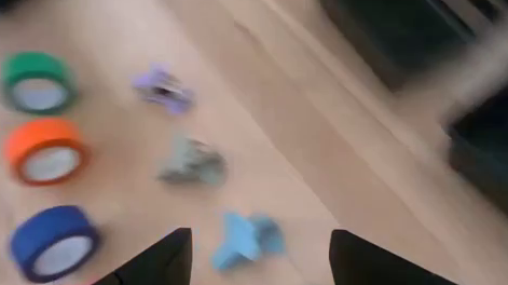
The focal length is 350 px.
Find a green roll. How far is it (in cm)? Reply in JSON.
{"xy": [38, 89], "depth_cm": 33.6}
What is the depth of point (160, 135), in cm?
32.3
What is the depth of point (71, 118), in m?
0.349
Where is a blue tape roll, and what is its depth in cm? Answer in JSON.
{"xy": [55, 241], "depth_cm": 24.4}
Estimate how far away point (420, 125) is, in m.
0.281
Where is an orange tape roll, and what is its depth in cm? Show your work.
Pixel: (45, 149)
Edges: (12, 168), (78, 135)
Size in pixels = sqrt((78 - 12)**2 + (168 - 135)**2) = 74 px
Physical size ~ 5.7 cm
Distance = focal length * physical size / size in pixels = 350 * 5.7 / 74 = 27.0 cm
